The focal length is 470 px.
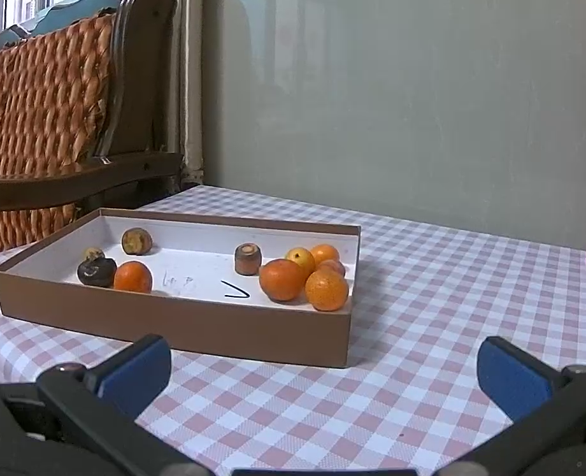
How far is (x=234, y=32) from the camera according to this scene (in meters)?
0.85

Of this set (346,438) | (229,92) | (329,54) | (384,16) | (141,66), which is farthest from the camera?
(229,92)

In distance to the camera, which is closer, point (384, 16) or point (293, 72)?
point (384, 16)

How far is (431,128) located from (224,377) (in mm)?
518

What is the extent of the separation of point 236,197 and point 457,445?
2.066 ft

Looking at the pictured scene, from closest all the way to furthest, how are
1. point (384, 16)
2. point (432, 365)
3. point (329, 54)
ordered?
point (432, 365), point (384, 16), point (329, 54)

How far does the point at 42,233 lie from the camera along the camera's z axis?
0.88 metres

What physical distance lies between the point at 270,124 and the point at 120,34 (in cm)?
33.2

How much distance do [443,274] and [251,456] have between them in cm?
33.0

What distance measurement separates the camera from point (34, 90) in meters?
0.94

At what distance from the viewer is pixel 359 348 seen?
1.221 feet

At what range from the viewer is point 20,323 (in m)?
0.39

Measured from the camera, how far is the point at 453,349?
1.200 feet

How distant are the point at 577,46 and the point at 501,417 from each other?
1.740 ft

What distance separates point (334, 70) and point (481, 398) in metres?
0.61

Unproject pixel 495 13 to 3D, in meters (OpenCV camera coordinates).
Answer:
(0.290, -0.326, 0.589)

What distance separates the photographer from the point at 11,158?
0.98 m

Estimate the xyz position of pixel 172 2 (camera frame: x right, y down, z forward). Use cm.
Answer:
(-24.3, -45.7, 83.0)

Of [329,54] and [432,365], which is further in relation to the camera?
[329,54]

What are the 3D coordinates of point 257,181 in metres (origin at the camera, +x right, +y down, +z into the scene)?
(-0.069, -0.107, 0.906)

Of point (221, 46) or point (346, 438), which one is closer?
point (346, 438)

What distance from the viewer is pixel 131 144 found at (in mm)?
846

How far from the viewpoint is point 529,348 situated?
0.36 meters
